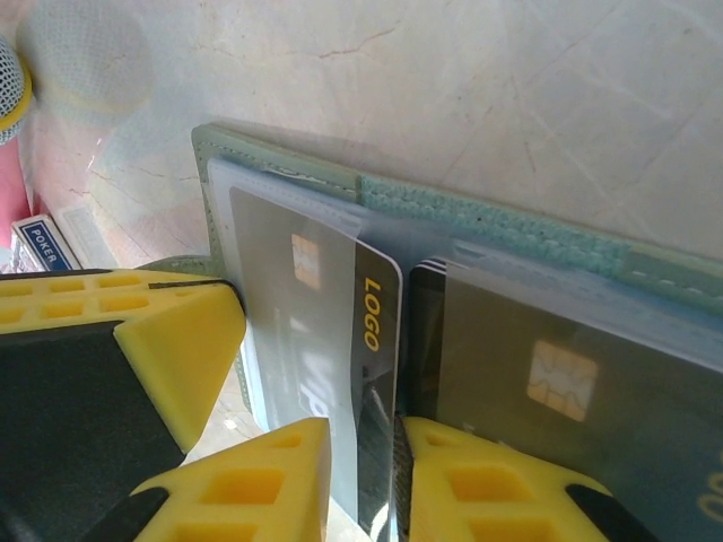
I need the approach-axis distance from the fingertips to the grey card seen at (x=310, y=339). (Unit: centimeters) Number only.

1.9

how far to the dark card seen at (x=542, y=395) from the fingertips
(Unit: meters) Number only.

0.040

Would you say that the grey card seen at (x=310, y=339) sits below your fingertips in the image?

no

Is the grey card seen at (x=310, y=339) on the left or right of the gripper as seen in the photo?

left

